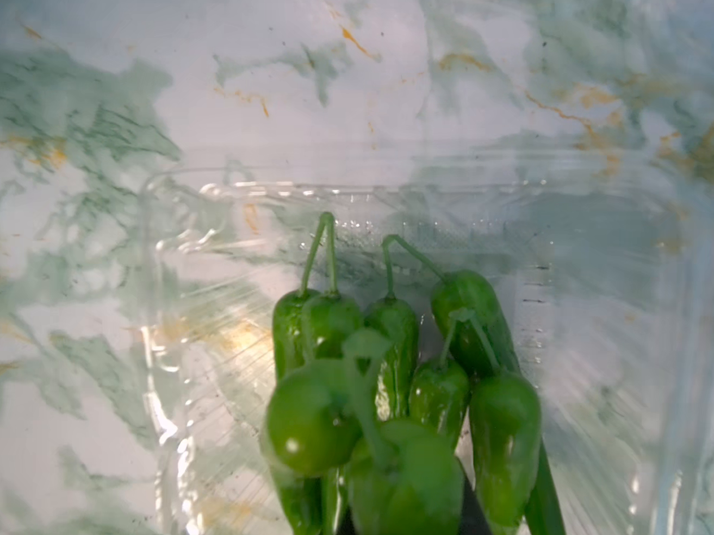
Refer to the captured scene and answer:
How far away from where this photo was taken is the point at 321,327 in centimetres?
11.8

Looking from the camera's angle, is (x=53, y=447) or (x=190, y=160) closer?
(x=190, y=160)

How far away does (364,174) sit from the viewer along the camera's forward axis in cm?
13.6

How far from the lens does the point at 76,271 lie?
16.5 centimetres

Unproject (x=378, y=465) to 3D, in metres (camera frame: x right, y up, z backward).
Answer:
(0.004, -0.033, -0.065)

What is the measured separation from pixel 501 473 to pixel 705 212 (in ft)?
0.359

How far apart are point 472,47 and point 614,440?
0.147 meters

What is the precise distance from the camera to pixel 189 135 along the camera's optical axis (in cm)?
14.7

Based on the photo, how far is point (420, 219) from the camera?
13.4 cm

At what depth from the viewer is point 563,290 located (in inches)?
5.02

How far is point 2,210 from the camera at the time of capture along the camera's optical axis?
0.167 meters

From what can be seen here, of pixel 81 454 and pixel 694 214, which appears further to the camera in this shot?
pixel 81 454

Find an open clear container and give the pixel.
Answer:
[593,221]

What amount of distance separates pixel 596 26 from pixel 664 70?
0.027m

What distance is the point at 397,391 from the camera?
0.118 m

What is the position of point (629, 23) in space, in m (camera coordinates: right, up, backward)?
(0.090, 0.075, -0.112)

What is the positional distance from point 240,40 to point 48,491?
0.675 ft

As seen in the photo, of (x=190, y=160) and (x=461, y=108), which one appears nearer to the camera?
(x=461, y=108)
